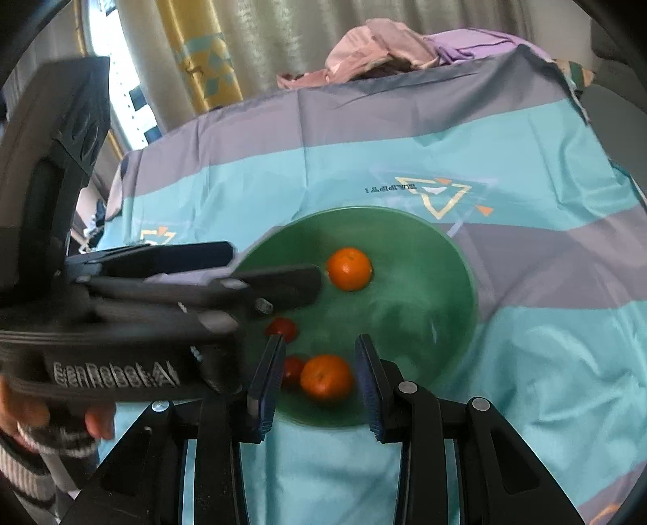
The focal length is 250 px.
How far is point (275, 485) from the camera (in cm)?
14.4
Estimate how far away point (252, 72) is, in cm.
67.1
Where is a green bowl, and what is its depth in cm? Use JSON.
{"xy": [416, 309], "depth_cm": 22.7}
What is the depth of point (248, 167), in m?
0.46
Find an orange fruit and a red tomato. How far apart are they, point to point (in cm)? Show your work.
Orange fruit: at (349, 268), depth ≈ 24.9 cm
Red tomato: at (284, 327), depth ≈ 23.5 cm
Offset across the image ≈ 8.5 cm
Depth offset = 24.9 - 23.5 = 1.4 cm
Total distance = √(offset across the image² + depth offset²) = √(8.5² + 1.4²) = 8.6 cm
